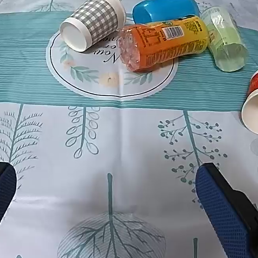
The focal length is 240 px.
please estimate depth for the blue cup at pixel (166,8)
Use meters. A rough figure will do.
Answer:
0.37 meters
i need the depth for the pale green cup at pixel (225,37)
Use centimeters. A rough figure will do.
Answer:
32 centimeters
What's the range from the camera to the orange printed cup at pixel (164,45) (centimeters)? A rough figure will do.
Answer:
31 centimeters
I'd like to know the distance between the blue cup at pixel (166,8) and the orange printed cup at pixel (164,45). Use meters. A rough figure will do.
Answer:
0.10 meters
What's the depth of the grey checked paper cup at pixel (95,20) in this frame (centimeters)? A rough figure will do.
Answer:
33 centimeters
